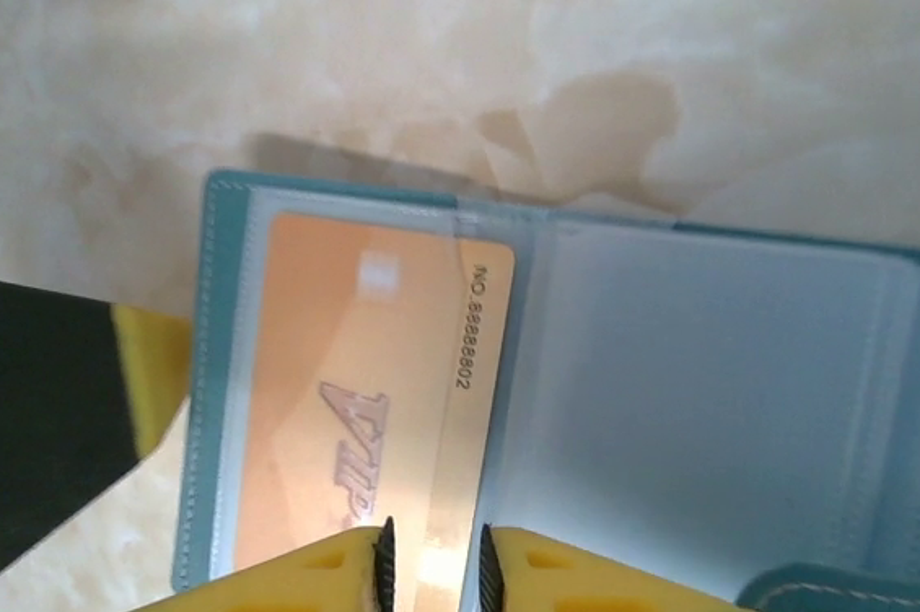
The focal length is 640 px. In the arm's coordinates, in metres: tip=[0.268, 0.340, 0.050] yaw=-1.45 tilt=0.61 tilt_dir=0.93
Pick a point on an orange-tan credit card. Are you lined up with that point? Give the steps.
Orange-tan credit card: at (380, 318)
Going straight down, the gripper lands at: (520, 489)
Offset right in the picture ≈ -0.029 m
Offset up in the picture ≈ 0.034 m
Picture right, in the arm's axes = (cos(yaw), sin(yaw)) = (cos(-1.45), sin(-1.45)) = (0.121, -0.993)
Picture up, in the arm's axes = (-sin(yaw), cos(yaw)) = (0.993, 0.121)
Move = offset right × picture right + offset up × picture up = -0.029 × (0.121, -0.993) + 0.034 × (0.993, 0.121) = (0.030, 0.033) m
New position = tip + move = (0.268, 0.340) + (0.030, 0.033) = (0.298, 0.373) m
Length of the move = √(0.030² + 0.033²) = 0.045 m
Lined up (within 0.02 m)? 0.045 ≥ 0.02, so no
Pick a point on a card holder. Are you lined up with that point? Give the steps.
Card holder: at (723, 406)
Going straight down, the gripper lands at: (520, 489)
Offset right in the picture ≈ 0.037 m
Offset up in the picture ≈ 0.019 m
Picture right, in the arm's axes = (cos(yaw), sin(yaw)) = (cos(-1.45), sin(-1.45)) = (0.121, -0.993)
Picture up, in the arm's axes = (-sin(yaw), cos(yaw)) = (0.993, 0.121)
Move = offset right × picture right + offset up × picture up = 0.037 × (0.121, -0.993) + 0.019 × (0.993, 0.121) = (0.023, -0.034) m
New position = tip + move = (0.268, 0.340) + (0.023, -0.034) = (0.291, 0.306) m
Length of the move = √(0.023² + (-0.034)²) = 0.041 m
Lined up (within 0.02 m)? 0.041 ≥ 0.02, so no
